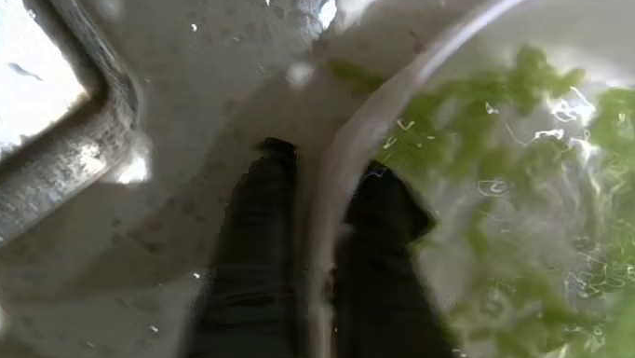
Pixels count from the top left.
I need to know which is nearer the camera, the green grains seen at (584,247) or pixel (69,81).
pixel (69,81)
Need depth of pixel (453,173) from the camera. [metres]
0.15 metres
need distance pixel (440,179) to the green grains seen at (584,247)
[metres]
0.04 metres
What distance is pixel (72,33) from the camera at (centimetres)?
13 centimetres
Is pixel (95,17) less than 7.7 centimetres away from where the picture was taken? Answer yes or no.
no
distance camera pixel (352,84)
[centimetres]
15 centimetres
